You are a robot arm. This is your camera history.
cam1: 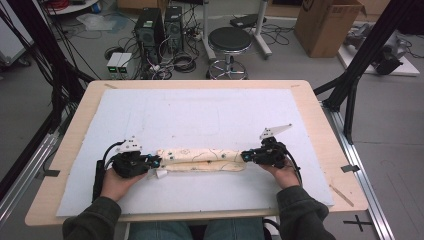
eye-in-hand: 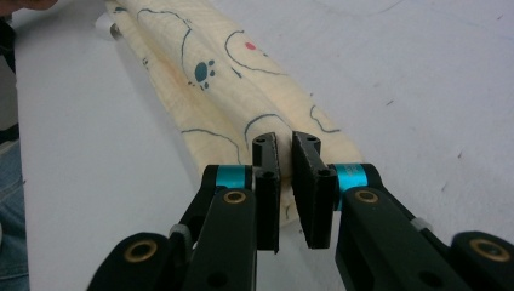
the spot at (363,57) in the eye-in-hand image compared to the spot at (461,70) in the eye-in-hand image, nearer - The spot at (461,70) in the eye-in-hand image.
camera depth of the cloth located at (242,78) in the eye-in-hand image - 0.166 m.
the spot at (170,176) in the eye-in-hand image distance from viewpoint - 0.160 m.
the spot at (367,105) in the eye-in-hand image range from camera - 0.149 m.
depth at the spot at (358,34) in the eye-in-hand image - 0.179 m.
